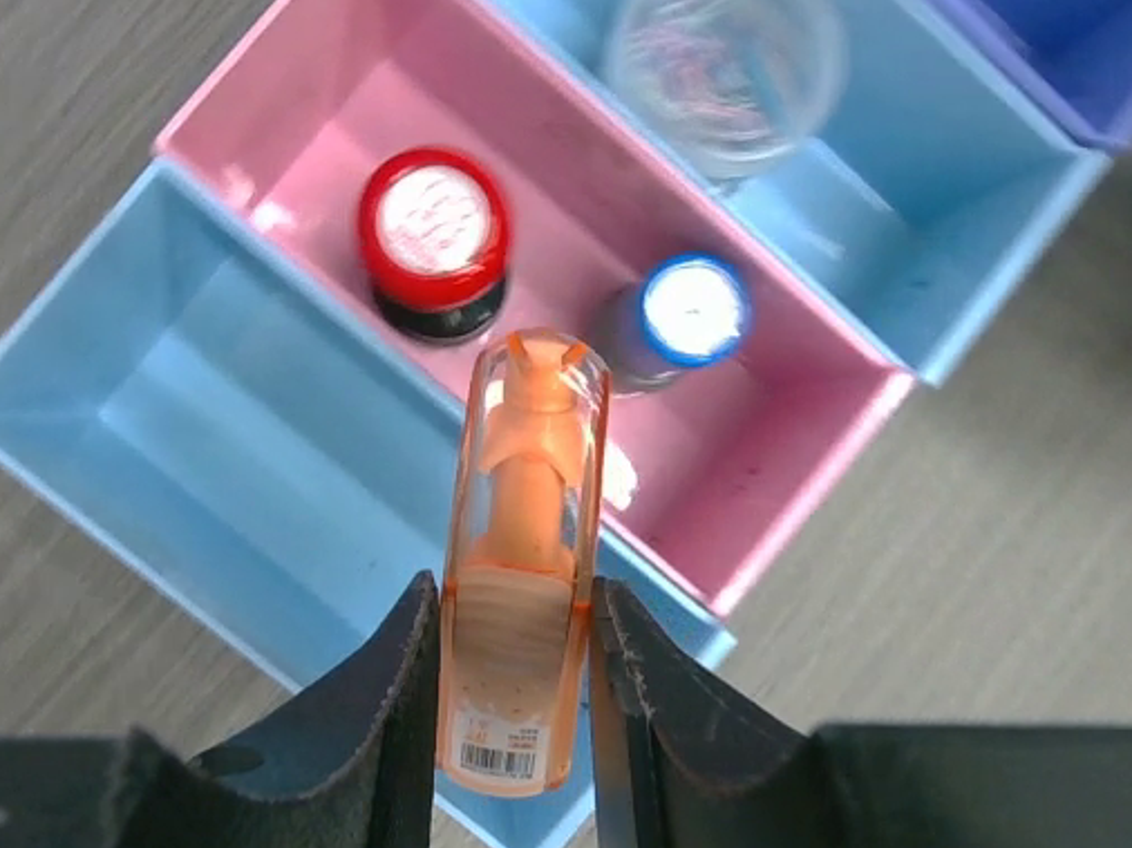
From this photo, how wide is the red-black cap? About 0.033 metres
Which is nearest the camera out of the light blue bin @ [186, 399] and the red-black cap? The red-black cap
What's the spatial distance between the light blue bin @ [186, 399] and the purple-blue bin @ [1095, 25]? About 0.300 metres
